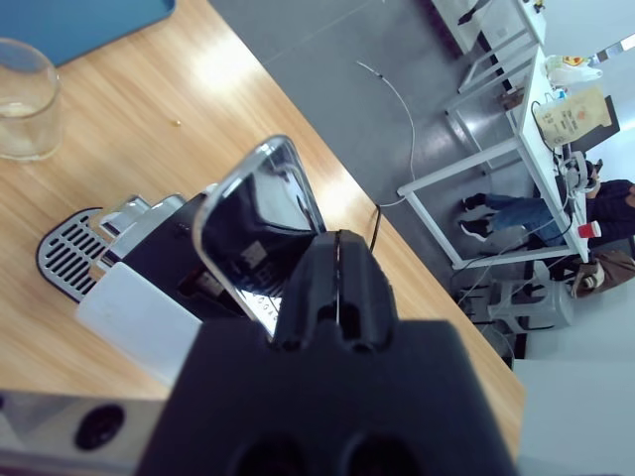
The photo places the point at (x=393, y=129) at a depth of 2.01 m.
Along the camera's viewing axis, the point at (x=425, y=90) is 2.41 m out.
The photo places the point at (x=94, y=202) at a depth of 0.29 m.
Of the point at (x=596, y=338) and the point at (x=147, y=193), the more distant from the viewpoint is the point at (x=596, y=338).
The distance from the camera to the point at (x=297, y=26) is 1.63 m.
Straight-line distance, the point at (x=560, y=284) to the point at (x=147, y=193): 2.66 m.
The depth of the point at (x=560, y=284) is 2.15 m.
